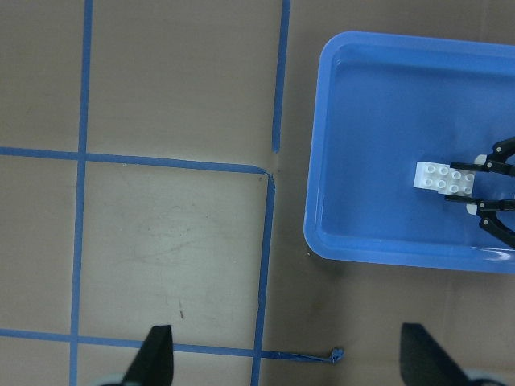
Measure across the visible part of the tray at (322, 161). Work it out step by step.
True size ≈ 26.6 cm
Opposite edges: (407, 265), (426, 37)
Apparent size = √((426 − 407)² + (265 − 37)²) = 229 px
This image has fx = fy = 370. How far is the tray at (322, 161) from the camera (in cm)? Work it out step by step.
Distance from the camera = focal length × true size / apparent size = 370 × 26.6 / 229 = 43.0 cm
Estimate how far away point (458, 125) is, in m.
0.464
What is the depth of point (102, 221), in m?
0.479
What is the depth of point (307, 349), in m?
0.491
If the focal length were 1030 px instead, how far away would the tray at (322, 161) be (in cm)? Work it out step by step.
Distance from the camera = focal length × true size / apparent size = 1030 × 26.6 / 229 = 119.6 cm
